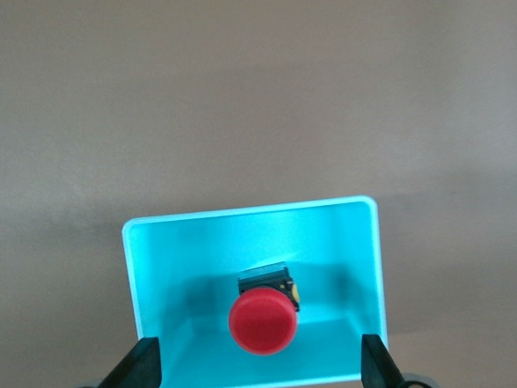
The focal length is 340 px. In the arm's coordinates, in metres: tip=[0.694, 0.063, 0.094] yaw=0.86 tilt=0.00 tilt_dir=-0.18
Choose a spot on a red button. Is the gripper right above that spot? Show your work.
Red button: pixel (262, 318)
Going straight down, the gripper lands at: (265, 324)
Error right in the picture ≈ -0.001 m
Error up in the picture ≈ 0.003 m
Picture right, in the arm's axes = (cos(yaw), sin(yaw)) = (cos(0.86), sin(0.86)) = (0.652, 0.758)
Picture up, in the arm's axes = (-sin(yaw), cos(yaw)) = (-0.758, 0.652)
Move = error right × picture right + error up × picture up = -0.001 × (0.652, 0.758) + 0.003 × (-0.758, 0.652) = (-0.003, 0.001) m
Goal = tip + move = (0.694, 0.063) + (-0.003, 0.001) = (0.691, 0.064) m
Length of the move = √((-0.003)² + 0.001²) = 0.003 m
Lined up (within 0.02 m)? 0.003 < 0.02, so yes
